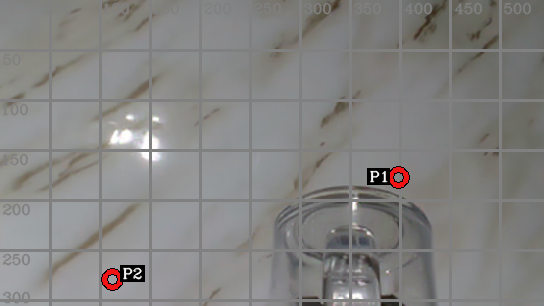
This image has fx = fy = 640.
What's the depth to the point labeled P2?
Somewhere near 457 mm.
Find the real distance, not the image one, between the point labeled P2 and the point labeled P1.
Somewhere around 253 mm.
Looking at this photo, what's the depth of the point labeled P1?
The camera is 552 mm from the point labeled P1.
